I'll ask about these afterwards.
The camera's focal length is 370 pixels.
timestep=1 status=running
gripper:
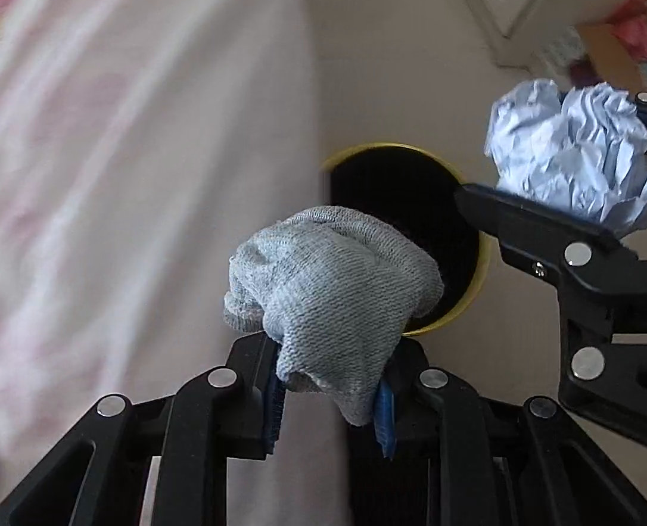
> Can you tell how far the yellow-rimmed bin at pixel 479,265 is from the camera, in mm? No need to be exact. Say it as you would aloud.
four hundred thirty-nine millimetres
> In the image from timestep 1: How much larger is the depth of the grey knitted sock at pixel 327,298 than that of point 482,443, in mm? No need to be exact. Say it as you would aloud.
twenty-one millimetres
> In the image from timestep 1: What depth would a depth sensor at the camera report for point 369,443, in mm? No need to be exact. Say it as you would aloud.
two hundred forty-two millimetres
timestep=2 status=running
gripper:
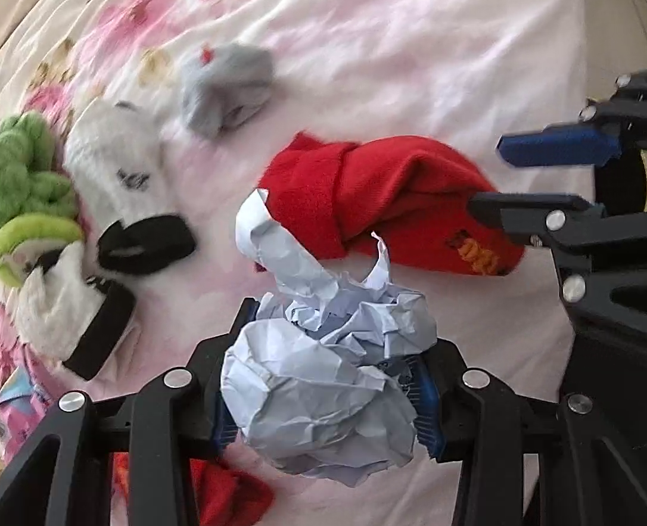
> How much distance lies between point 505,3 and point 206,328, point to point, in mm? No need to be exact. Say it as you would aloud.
three hundred eight millimetres
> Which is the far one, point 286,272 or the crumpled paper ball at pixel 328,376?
point 286,272
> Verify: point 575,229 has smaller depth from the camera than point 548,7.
yes
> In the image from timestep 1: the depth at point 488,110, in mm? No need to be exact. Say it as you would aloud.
seven hundred thirty-eight millimetres
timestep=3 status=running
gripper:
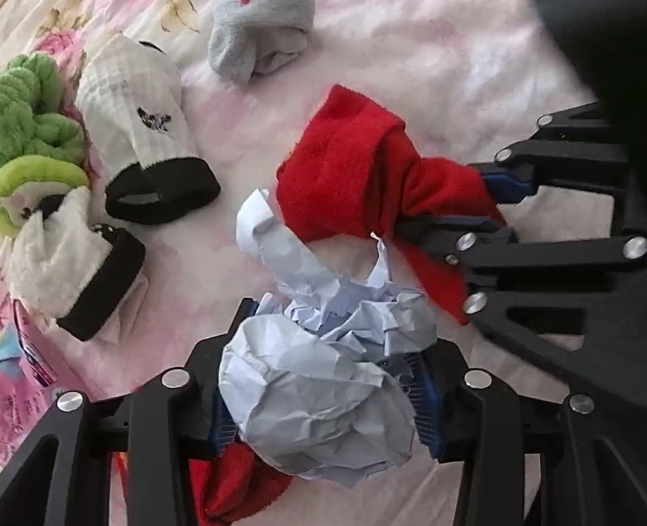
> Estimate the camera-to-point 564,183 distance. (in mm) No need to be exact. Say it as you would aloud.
one hundred twenty-two millimetres
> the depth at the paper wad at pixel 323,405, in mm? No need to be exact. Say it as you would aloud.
sixty-six millimetres
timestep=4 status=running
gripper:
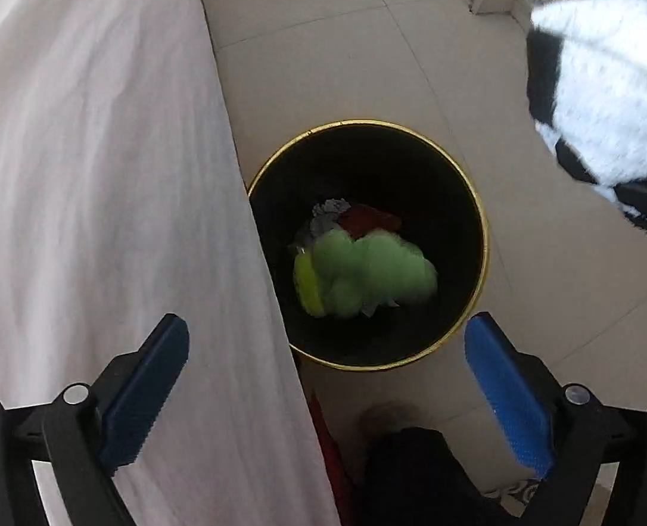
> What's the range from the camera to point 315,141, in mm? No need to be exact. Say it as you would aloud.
three hundred forty-four millimetres
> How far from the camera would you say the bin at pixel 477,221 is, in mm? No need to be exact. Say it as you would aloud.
three hundred forty-one millimetres
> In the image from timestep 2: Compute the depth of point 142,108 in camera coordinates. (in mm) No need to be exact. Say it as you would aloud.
two hundred twenty-eight millimetres
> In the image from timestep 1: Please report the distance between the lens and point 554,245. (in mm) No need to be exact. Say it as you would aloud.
eighty-three millimetres
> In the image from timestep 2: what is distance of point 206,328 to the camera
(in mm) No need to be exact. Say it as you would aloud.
one hundred ninety-six millimetres
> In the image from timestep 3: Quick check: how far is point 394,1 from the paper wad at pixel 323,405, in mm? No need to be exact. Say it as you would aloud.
two hundred thirty-three millimetres
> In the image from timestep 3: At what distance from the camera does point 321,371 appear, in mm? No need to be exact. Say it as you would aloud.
sixty-seven millimetres
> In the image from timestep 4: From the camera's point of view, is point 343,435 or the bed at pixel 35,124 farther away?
point 343,435
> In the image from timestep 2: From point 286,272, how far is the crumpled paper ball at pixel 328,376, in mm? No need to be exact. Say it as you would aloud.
thirty-two millimetres
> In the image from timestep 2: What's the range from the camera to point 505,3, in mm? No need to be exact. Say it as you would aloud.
two hundred millimetres
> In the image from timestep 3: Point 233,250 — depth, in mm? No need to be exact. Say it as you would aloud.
one hundred eighty-three millimetres
